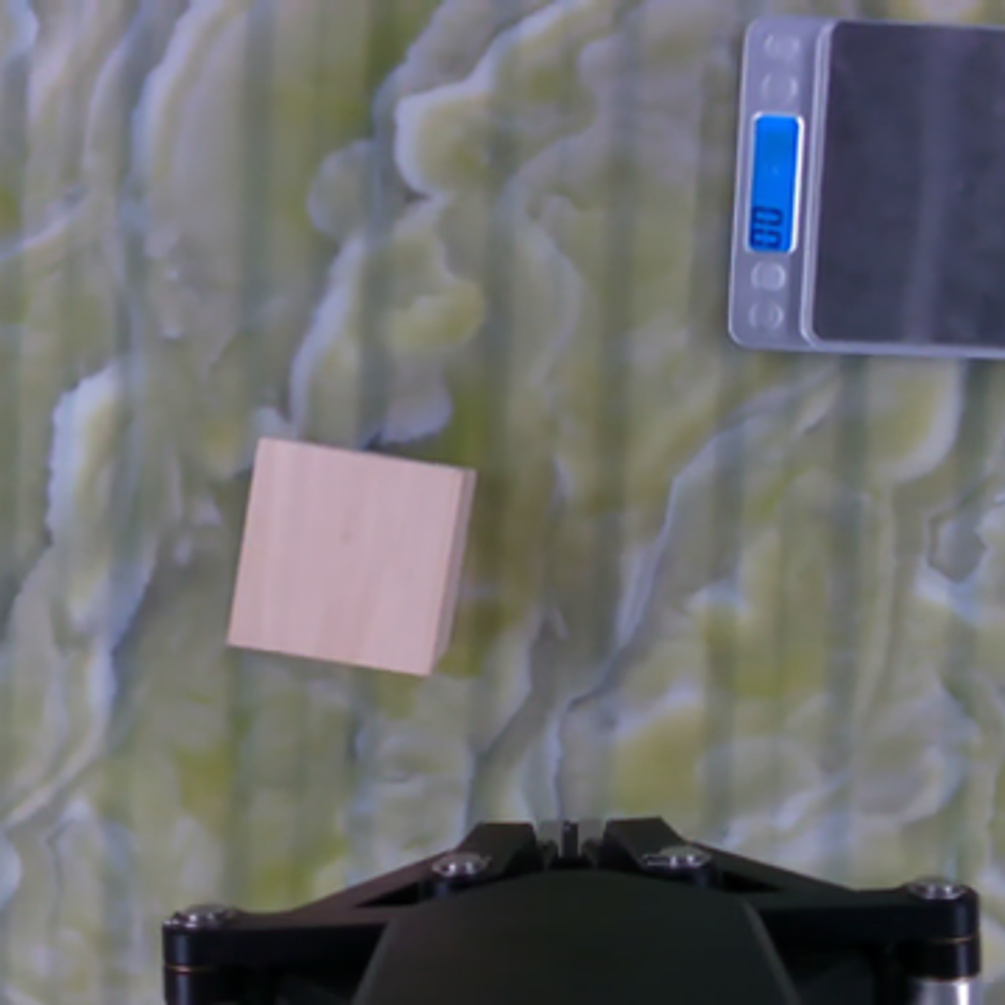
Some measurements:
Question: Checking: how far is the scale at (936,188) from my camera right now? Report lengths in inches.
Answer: Roughly 15.9 in.

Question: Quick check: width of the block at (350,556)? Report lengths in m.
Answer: Around 0.062 m, I'd say.

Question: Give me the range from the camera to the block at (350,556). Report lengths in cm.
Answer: I'd say 36.2 cm.

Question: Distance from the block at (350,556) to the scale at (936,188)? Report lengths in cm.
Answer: Roughly 21.9 cm in a straight line.

